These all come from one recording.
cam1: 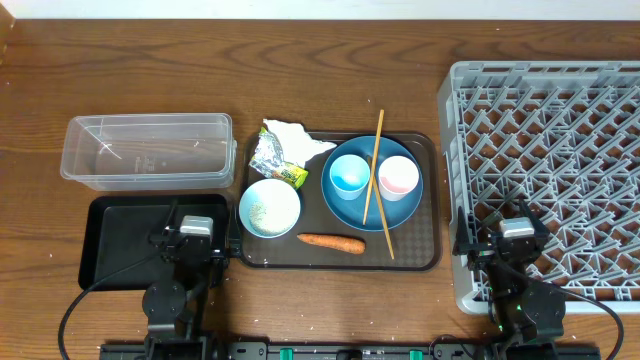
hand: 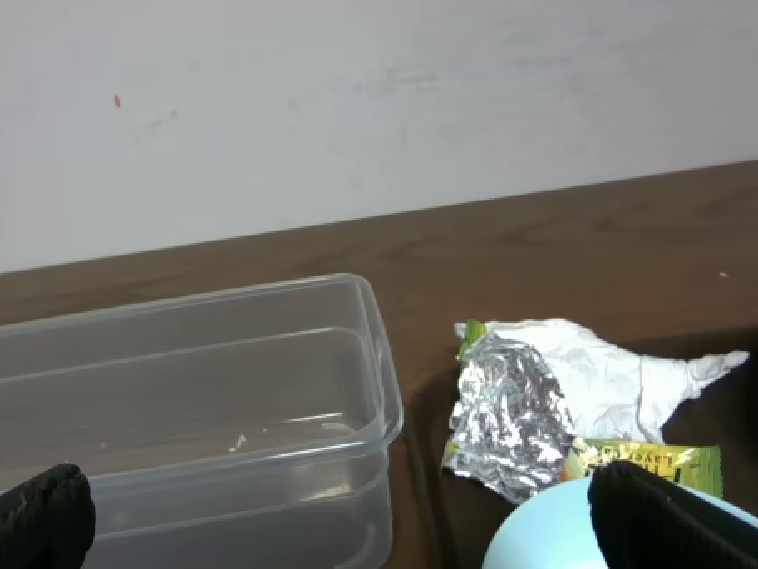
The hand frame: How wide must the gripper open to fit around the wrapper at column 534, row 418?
6.2cm
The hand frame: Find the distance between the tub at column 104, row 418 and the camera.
34.4cm
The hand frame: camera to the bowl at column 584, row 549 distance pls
22.6cm
